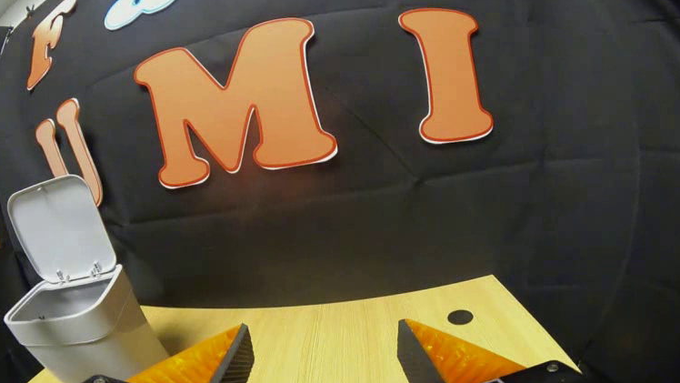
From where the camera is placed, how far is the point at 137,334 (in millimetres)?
334

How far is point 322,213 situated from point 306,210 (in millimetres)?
32

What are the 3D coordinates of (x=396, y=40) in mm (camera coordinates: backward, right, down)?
(-481, 114, -324)

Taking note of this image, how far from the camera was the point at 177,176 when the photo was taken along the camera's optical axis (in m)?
0.541

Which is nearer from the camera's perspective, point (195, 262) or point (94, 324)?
point (94, 324)

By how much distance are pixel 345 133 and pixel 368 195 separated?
0.143 m

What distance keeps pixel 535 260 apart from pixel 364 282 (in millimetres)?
461

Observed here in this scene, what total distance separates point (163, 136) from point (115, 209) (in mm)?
272

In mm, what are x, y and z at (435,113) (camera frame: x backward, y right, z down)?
(-524, 184, -170)

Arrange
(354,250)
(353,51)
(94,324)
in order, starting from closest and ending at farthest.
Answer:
1. (94,324)
2. (353,51)
3. (354,250)

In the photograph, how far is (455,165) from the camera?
21.86 inches

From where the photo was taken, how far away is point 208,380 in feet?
0.268

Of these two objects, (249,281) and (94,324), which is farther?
(249,281)

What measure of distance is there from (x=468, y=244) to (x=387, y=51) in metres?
0.488

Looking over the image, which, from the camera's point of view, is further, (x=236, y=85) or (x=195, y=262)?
(x=195, y=262)

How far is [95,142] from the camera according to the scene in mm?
512

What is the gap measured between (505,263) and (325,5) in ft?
2.494

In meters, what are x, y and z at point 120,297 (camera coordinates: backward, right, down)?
(-0.324, -0.330, 0.180)

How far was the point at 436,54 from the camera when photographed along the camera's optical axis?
1.599ft

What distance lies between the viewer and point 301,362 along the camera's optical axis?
0.461m

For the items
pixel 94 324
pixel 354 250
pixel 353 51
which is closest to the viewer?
pixel 94 324

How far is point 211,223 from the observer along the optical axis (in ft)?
1.928

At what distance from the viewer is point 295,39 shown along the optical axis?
18.68 inches
